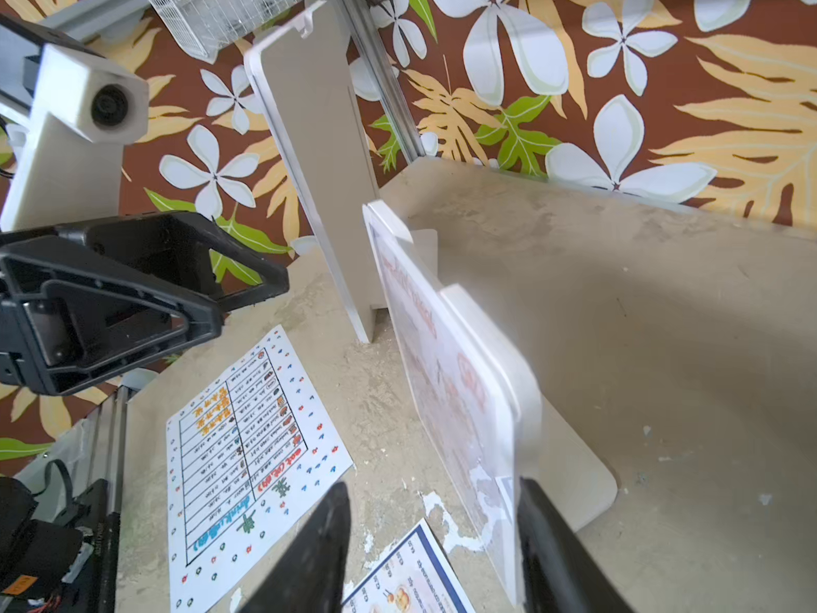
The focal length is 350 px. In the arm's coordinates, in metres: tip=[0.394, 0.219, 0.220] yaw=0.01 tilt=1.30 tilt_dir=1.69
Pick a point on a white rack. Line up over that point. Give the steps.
White rack: at (479, 335)
Going straight down, the gripper lands: below the picture
Offset right in the picture ≈ 0.019 m
Offset up in the picture ≈ 0.045 m
Picture right, in the arm's axes = (cos(yaw), sin(yaw)) = (cos(0.01), sin(0.01)) = (1.000, 0.010)
Picture up, in the arm's axes = (-sin(yaw), cos(yaw)) = (-0.010, 1.000)
Move = offset right × picture right + offset up × picture up = 0.019 × (1.000, 0.010) + 0.045 × (-0.010, 1.000) = (0.019, 0.045) m
New position = tip + move = (0.394, 0.219) + (0.019, 0.045) = (0.413, 0.264) m
Length of the move = √(0.019² + 0.045²) = 0.049 m
Lined up already (within 0.02 m)? 0.049 ≥ 0.02, so no
